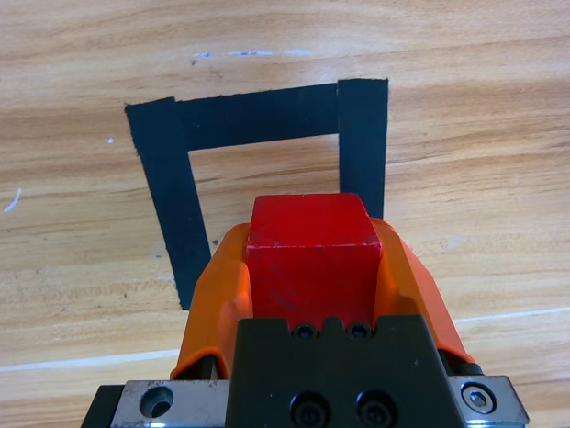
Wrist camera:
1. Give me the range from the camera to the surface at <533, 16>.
131 millimetres or so.
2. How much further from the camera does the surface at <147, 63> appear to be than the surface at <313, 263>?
The surface at <147, 63> is farther by 25 millimetres.
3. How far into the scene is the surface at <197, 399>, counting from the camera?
It's about 73 millimetres away.
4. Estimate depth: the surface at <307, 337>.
Close to 82 millimetres.
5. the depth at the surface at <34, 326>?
Approximately 186 millimetres.
